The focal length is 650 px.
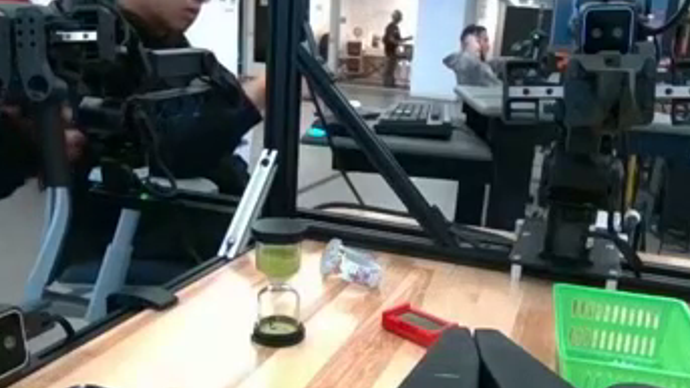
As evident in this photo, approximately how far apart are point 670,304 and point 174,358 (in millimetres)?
416

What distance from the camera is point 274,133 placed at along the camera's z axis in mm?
826

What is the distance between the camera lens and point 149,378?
0.486 metres

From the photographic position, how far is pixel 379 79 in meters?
4.480

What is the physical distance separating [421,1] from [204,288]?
12.864 feet

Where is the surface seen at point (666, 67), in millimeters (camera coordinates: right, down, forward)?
(302, -120, 596)

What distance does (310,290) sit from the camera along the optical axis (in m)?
0.670

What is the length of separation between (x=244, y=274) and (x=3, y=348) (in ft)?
0.907

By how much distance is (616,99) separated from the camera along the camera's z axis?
51.0 centimetres

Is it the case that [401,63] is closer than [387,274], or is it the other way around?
[387,274]

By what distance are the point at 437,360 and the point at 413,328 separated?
494mm

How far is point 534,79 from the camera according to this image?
0.577 meters

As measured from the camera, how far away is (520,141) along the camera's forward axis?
1214 millimetres

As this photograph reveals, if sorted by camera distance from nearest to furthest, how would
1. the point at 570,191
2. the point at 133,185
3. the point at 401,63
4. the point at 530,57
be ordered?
1. the point at 530,57
2. the point at 570,191
3. the point at 133,185
4. the point at 401,63

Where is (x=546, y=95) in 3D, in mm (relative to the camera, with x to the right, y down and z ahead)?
(180, -88, 575)

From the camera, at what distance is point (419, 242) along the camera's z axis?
796 millimetres

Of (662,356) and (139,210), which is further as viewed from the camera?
(139,210)

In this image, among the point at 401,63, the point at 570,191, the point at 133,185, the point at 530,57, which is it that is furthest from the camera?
the point at 401,63

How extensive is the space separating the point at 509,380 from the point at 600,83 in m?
0.478

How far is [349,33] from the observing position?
14.681ft

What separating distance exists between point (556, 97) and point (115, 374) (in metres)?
0.425

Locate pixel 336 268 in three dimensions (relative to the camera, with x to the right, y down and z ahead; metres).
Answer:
(-0.007, 0.079, 0.693)
